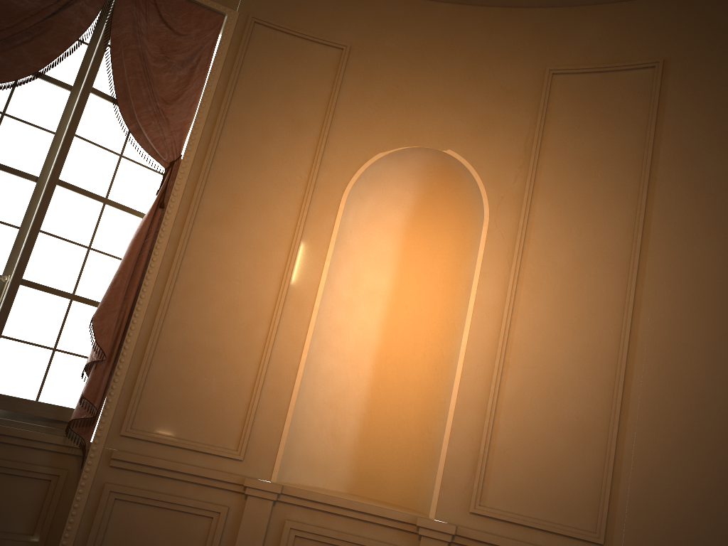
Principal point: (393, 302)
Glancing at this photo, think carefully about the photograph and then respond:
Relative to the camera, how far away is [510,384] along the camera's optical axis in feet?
11.8

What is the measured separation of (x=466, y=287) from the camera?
4.07m

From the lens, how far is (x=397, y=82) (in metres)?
4.27

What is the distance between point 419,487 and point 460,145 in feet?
7.17

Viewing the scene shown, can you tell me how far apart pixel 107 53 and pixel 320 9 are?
1422mm

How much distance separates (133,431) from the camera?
357 cm

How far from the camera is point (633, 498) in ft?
10.3

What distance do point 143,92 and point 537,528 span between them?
3.44 metres

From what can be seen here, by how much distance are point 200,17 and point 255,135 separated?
870 millimetres

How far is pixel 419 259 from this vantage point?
4.41 m

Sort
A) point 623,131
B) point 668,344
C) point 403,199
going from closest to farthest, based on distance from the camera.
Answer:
point 668,344
point 623,131
point 403,199

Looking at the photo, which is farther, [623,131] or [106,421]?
[623,131]

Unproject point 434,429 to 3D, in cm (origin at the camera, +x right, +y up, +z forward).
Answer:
(26, -79, 390)

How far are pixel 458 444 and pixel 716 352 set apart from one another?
56.4 inches

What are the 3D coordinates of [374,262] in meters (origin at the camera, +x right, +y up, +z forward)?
(-0.13, 0.27, 4.35)

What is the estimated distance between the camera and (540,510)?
10.9ft

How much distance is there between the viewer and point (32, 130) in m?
3.76

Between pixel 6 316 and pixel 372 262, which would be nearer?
pixel 6 316

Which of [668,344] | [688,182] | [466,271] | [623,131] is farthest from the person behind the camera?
[466,271]

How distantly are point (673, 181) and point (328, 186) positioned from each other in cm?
207

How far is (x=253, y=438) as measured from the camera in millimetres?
3690

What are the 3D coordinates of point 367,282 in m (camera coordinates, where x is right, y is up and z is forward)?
(-0.17, 0.13, 4.31)
